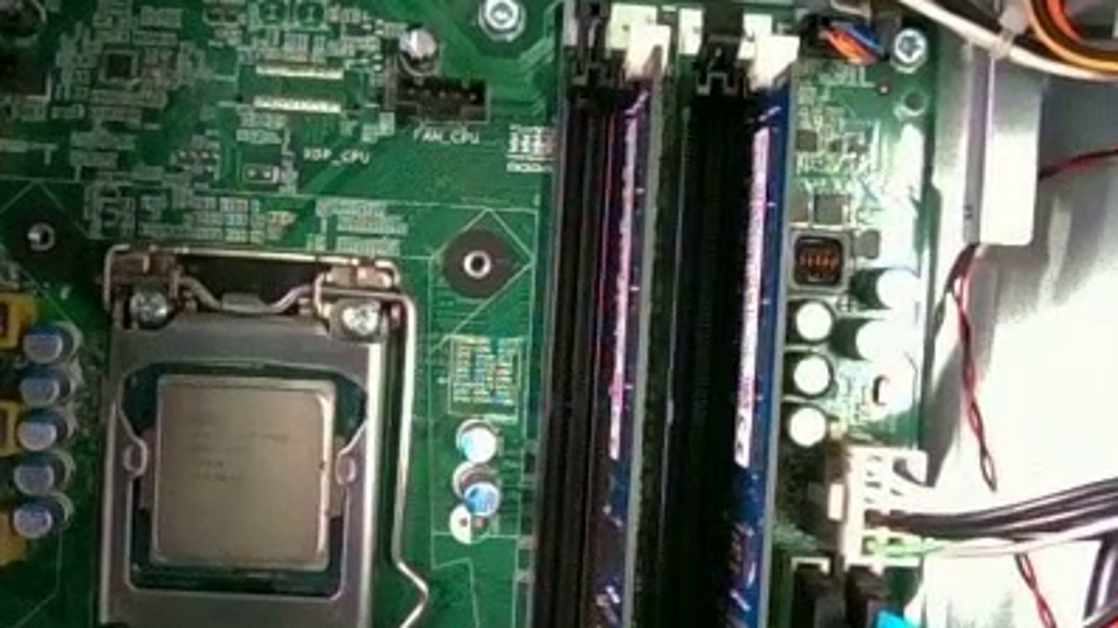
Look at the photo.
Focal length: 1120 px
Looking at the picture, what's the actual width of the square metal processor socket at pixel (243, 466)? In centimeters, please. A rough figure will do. It's about 3 cm across.
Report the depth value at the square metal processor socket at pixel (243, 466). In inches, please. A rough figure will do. 7 in from the camera.
